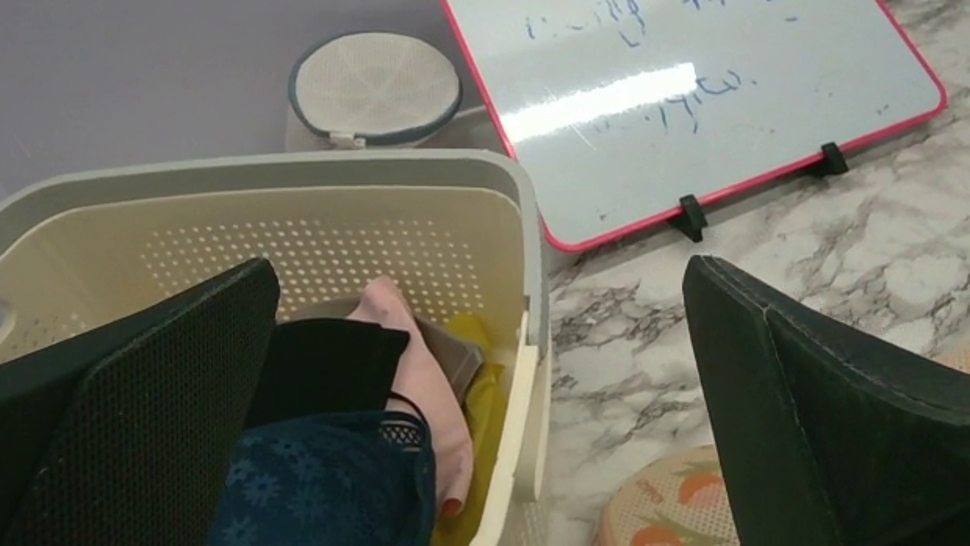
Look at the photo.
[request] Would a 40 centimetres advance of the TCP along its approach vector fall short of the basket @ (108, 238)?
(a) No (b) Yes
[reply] a
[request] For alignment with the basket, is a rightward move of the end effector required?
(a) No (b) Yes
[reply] a
